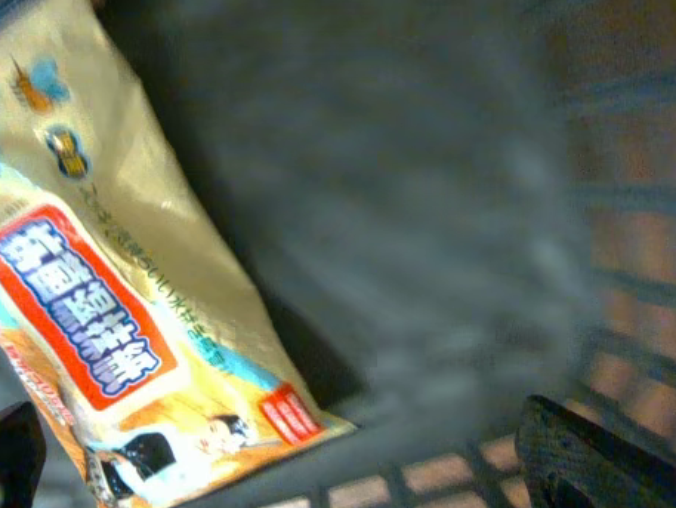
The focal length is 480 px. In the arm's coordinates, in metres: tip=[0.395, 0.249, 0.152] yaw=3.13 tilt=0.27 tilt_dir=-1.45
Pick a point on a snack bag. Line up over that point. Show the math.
Snack bag: pixel (21, 151)
Where the gripper would land: (291, 275)
Gap right in the picture: about -0.098 m
Gap up in the picture: about 0.054 m
Picture right, in the arm's axes = (cos(yaw), sin(yaw)) = (cos(3.13), sin(3.13)) = (-1.000, 0.012)
Picture up, in the arm's axes = (-sin(yaw), cos(yaw)) = (-0.012, -1.000)
Move = gap right * picture right + gap up * picture up = -0.098 * (-1.000, 0.012) + 0.054 * (-0.012, -1.000) = (0.097, -0.055) m
Target = tip + move = (0.395, 0.249) + (0.097, -0.055) = (0.492, 0.194) m
Distance to move = sqrt(0.097^2 + (-0.055)^2) = 0.112 m
Lined up before moving (within 0.02 m)? 0.112 >= 0.02, so no
